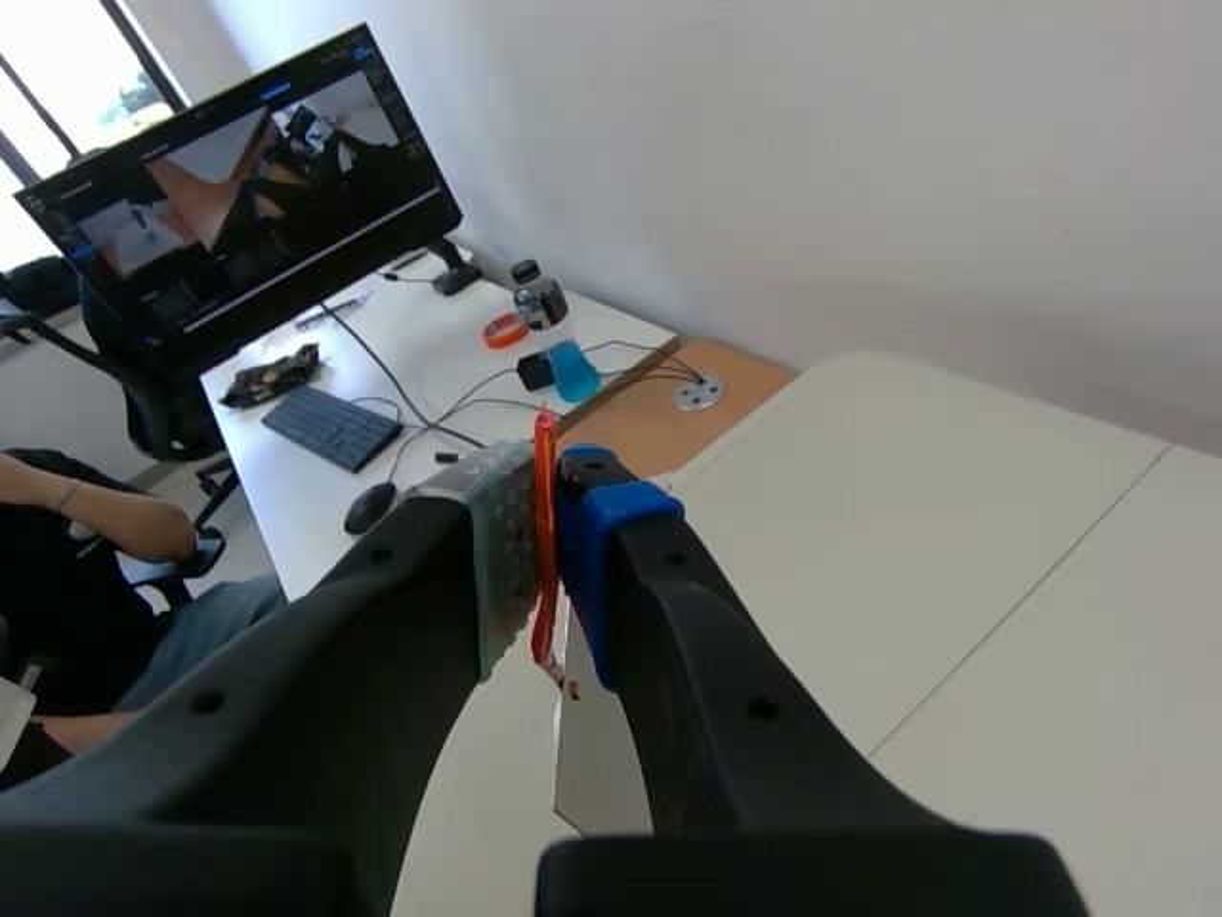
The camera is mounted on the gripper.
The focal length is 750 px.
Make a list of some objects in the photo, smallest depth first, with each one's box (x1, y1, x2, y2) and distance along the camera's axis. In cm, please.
clear plastic bottle: [512, 260, 600, 403]; 105.0 cm
black computer mouse: [344, 481, 397, 535]; 110.4 cm
black power adapter: [517, 352, 554, 392]; 119.9 cm
black computer monitor: [15, 27, 462, 376]; 126.3 cm
black keyboard: [262, 386, 403, 474]; 130.9 cm
black office chair: [0, 283, 241, 531]; 246.0 cm

